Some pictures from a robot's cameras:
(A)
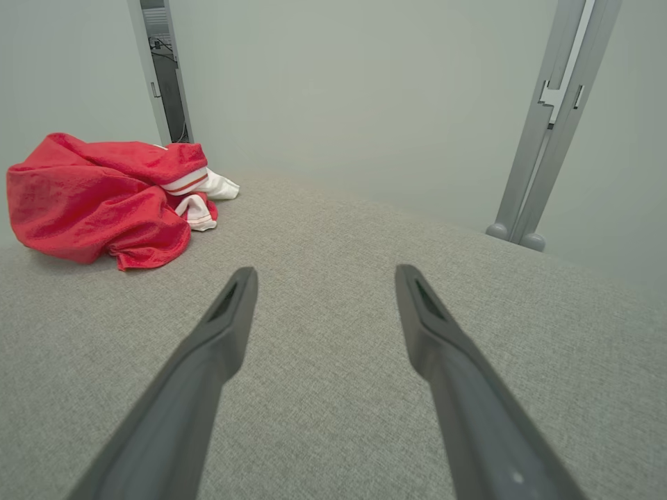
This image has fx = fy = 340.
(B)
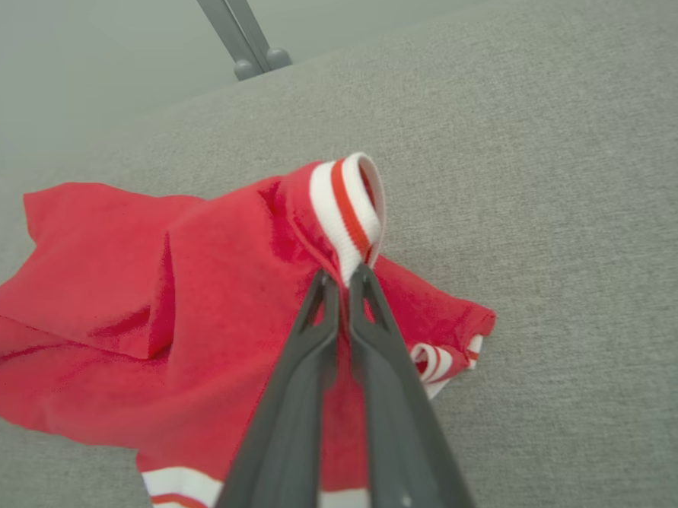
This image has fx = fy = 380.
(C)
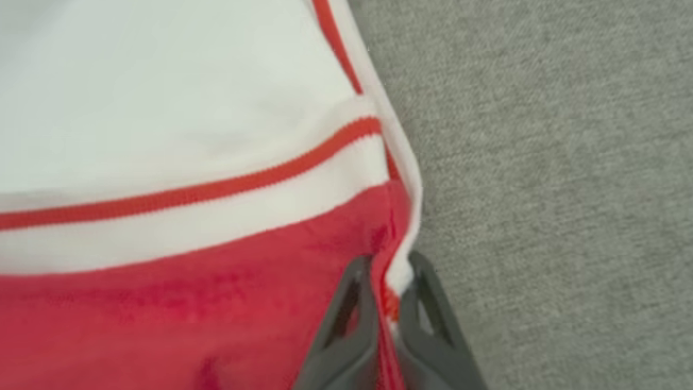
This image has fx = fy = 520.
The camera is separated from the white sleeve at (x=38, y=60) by 13 centimeters.
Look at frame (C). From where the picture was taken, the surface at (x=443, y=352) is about 8 centimeters away.
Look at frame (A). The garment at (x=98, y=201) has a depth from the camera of 32 centimeters.
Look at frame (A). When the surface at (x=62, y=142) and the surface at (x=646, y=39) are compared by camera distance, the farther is the surface at (x=646, y=39).
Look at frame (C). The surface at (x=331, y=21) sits 13 centimeters from the camera.
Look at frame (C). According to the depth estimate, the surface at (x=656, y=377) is 10 centimeters from the camera.
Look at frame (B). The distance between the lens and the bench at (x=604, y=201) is 19 centimeters.
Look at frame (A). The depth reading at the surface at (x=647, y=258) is 58 centimeters.
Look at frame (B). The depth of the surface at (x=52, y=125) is 78 centimeters.
